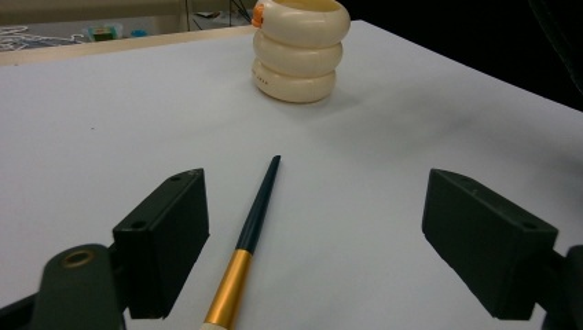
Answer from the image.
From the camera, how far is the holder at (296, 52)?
approx. 30.7 centimetres

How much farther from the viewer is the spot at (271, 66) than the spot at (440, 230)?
approx. 23.5 centimetres

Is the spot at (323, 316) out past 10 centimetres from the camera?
yes

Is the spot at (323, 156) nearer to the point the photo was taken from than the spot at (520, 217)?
no

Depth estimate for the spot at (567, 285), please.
approx. 6.1 centimetres

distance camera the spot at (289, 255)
approx. 20.5 centimetres

